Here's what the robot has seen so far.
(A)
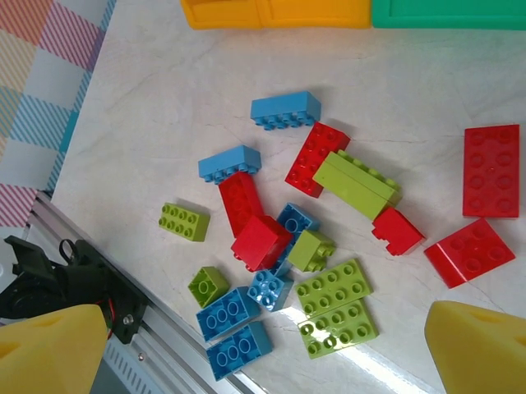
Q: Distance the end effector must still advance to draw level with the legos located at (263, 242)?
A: 160 millimeters ahead.
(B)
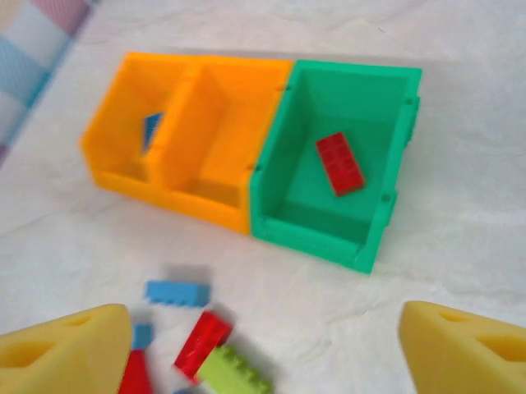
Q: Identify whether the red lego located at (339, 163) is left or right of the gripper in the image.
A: Right, judging by the image.
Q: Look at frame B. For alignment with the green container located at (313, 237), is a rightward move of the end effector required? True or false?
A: True.
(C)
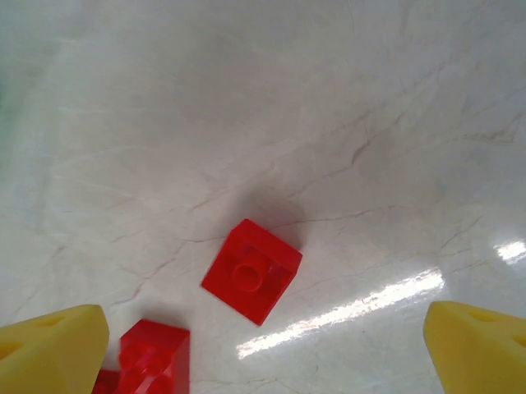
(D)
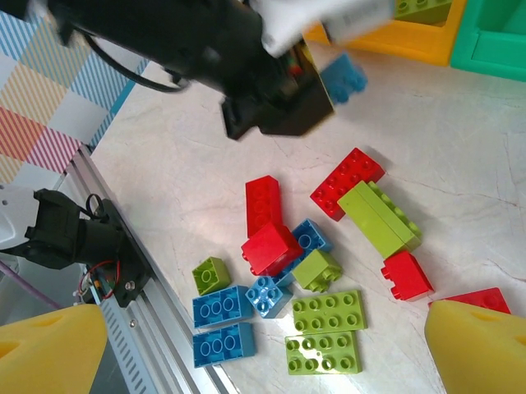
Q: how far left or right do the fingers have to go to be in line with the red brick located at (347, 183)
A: Maybe 78 millimeters right.
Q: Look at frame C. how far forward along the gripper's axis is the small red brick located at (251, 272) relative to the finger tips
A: About 41 millimeters along the axis.
